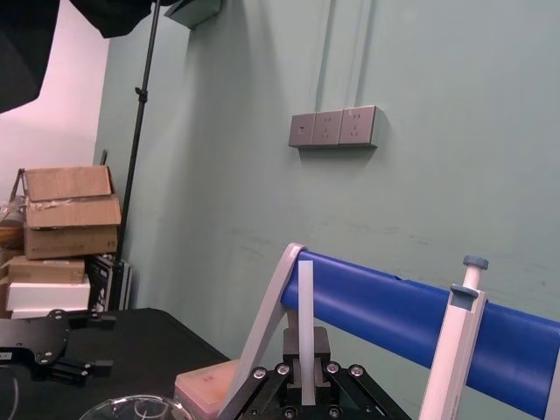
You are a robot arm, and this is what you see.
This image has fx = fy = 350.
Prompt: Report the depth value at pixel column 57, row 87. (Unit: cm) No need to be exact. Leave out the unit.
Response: 226

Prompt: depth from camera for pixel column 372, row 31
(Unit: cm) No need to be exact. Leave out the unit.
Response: 83

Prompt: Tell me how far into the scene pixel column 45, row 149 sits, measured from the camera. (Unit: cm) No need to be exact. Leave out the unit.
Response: 227

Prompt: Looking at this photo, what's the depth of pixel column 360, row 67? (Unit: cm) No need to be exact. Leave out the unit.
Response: 85

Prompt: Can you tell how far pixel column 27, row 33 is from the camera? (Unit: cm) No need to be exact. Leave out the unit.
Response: 109

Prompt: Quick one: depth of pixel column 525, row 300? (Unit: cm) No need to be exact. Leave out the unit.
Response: 57

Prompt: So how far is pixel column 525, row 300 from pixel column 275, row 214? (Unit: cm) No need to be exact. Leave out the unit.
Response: 65

